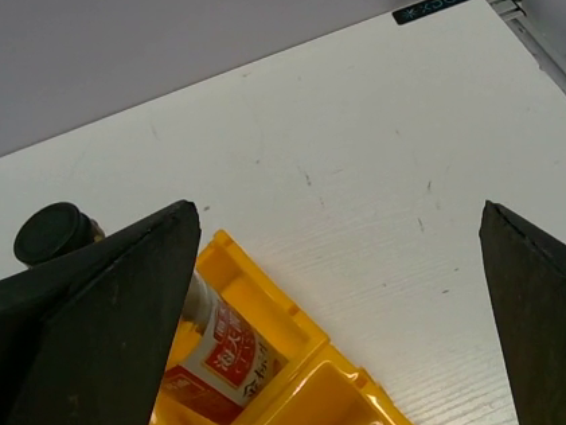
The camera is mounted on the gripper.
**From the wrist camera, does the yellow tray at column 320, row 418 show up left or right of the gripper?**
left

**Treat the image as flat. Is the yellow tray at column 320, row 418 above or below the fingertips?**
below

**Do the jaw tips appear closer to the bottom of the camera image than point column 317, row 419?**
no

